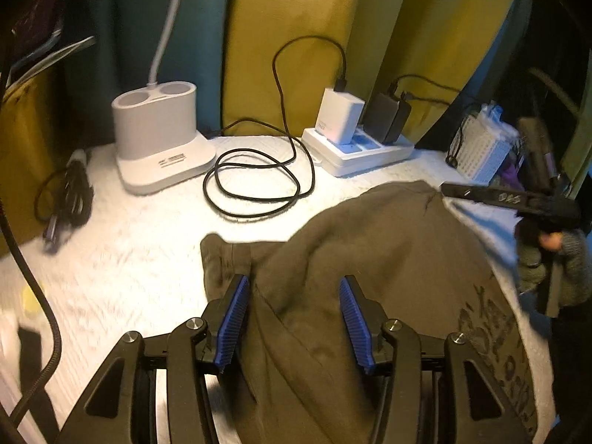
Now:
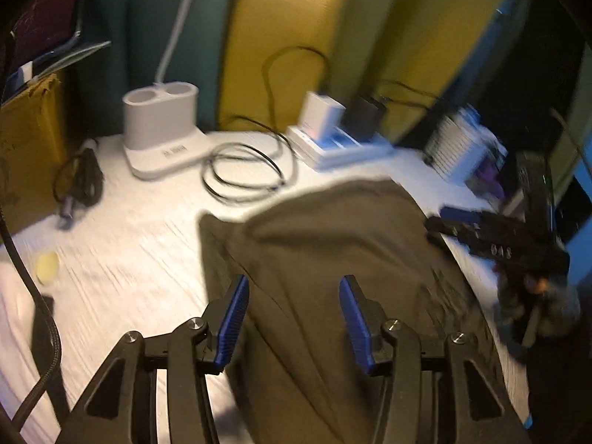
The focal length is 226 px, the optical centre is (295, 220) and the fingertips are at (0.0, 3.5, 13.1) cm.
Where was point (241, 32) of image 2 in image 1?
[244, 22]
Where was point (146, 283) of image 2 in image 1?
[138, 319]
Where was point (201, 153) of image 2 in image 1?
[204, 162]
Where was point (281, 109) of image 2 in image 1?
[294, 109]
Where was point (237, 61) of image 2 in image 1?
[241, 55]
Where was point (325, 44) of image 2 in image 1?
[340, 32]
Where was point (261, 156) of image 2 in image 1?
[273, 163]
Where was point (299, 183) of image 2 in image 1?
[317, 192]
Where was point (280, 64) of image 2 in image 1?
[291, 57]
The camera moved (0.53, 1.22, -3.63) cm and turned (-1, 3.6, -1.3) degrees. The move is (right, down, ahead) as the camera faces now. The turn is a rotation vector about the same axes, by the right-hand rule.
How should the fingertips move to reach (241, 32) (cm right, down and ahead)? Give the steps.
Same point in image 1: (244, 22)
Lens distortion: too large to triangulate
Estimated depth: about 18.9 cm
Right of the camera: about -6.4 cm
Down from the camera: about -21.9 cm
From the fingertips = (right, down, depth) - fingertips = (-6.4, -21.9, 18.9) - (0.0, 3.5, 13.1) = (-6.4, -25.4, 5.8) cm
Would closing now pinch that exact spot? no
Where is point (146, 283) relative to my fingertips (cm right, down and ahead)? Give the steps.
Same point in image 1: (138, 319)
Lens distortion: too large to triangulate
Estimated depth: about 13.6 cm
Right of the camera: about -11.1 cm
Down from the camera: about 4.7 cm
From the fingertips = (right, down, depth) - fingertips = (-11.1, 4.7, 13.6) - (0.0, 3.5, 13.1) = (-11.1, 1.2, 0.5) cm
Would closing now pinch that exact spot? no
